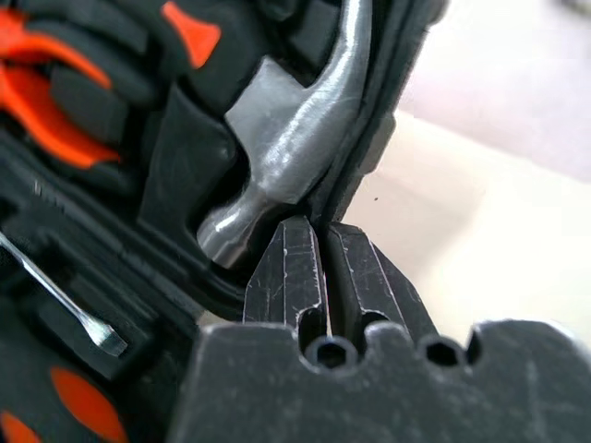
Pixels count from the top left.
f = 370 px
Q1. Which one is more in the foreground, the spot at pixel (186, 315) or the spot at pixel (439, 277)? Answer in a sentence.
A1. Depth-wise, of the spot at pixel (186, 315) and the spot at pixel (439, 277), the nearer is the spot at pixel (186, 315).

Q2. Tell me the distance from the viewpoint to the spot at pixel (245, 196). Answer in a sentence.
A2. The spot at pixel (245, 196) is at a depth of 10.1 cm.

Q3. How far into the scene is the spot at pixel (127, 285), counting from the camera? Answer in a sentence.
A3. The distance from the camera to the spot at pixel (127, 285) comes out to 13.0 cm.

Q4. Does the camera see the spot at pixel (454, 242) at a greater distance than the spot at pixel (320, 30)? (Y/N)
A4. Y.

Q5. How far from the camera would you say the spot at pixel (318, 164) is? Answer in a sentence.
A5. Along the camera's viewing axis, the spot at pixel (318, 164) is 9.4 cm out.

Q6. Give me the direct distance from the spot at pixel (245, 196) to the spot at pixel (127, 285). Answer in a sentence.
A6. A straight line from the spot at pixel (245, 196) to the spot at pixel (127, 285) would be 6.2 cm long.

